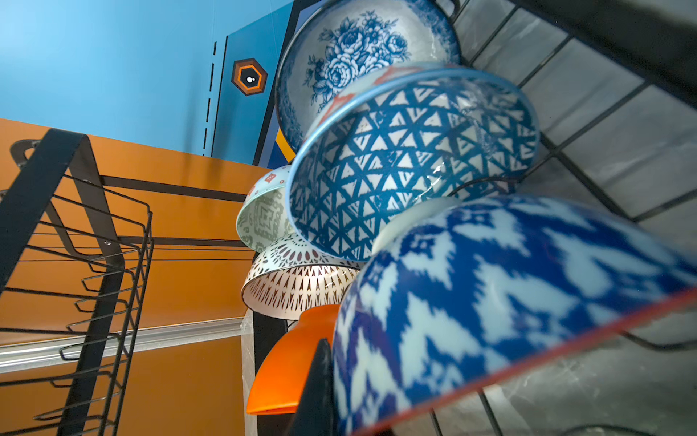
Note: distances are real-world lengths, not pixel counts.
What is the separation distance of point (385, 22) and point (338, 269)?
0.643 feet

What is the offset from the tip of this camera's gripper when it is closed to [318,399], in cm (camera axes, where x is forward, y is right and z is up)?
(-3.0, -0.5, 0.4)

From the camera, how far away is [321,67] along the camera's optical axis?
17.5cm

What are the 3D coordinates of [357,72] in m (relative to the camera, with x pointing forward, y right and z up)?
(0.187, 0.013, 0.099)

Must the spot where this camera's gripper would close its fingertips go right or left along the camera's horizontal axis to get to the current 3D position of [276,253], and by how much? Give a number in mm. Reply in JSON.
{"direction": "left", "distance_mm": 45}

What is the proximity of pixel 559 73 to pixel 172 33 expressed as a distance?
356 mm

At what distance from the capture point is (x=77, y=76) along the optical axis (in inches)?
10.85

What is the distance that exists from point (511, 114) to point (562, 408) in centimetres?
12.9

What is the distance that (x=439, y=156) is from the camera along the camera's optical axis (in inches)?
6.06

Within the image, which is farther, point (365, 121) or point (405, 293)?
point (365, 121)

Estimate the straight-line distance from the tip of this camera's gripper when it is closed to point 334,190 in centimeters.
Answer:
8.9

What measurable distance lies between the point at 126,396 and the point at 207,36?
81.7 centimetres

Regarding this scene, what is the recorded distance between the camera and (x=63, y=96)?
0.930 ft

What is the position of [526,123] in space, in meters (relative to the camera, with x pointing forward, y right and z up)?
(0.097, 0.074, 0.033)

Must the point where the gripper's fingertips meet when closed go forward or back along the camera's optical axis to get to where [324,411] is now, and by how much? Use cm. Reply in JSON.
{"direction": "back", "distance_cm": 3.3}

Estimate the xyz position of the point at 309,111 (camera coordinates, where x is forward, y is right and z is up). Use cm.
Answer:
(18.8, -2.3, 7.2)

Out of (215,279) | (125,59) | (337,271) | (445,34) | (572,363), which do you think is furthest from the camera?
(215,279)

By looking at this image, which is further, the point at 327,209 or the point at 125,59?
the point at 125,59

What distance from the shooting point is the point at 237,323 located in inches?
32.33

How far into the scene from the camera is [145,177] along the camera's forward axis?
0.382 metres

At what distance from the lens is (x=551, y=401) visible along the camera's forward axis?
119 millimetres

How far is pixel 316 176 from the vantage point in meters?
0.135

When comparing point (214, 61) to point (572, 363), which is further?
point (214, 61)

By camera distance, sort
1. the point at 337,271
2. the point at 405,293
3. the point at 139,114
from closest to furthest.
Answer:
the point at 405,293, the point at 337,271, the point at 139,114

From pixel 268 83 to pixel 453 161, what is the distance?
287mm

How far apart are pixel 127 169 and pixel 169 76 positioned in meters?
0.160

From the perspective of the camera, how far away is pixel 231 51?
30.1 cm
